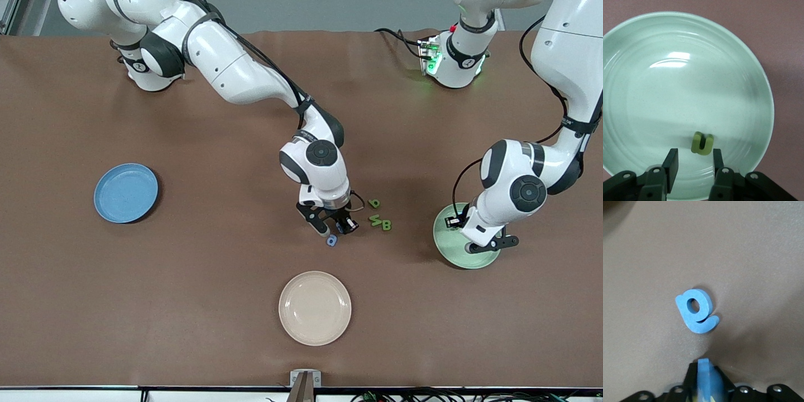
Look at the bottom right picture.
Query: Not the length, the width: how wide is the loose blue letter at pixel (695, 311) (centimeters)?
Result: roughly 2.4 centimeters
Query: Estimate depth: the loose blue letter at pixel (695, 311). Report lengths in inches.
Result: roughly 5.7 inches
